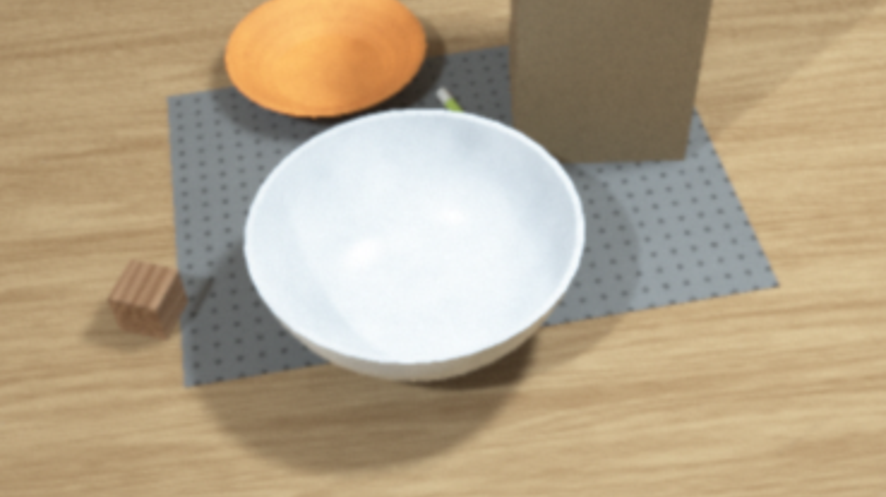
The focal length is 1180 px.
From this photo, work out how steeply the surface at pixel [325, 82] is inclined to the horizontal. ~0°
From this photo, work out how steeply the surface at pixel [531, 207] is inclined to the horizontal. ~60°
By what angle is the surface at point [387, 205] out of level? ~45°
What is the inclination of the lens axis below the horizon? ~49°
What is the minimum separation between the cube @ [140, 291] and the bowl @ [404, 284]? ~57 millimetres
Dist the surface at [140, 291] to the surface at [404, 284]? ~158 millimetres
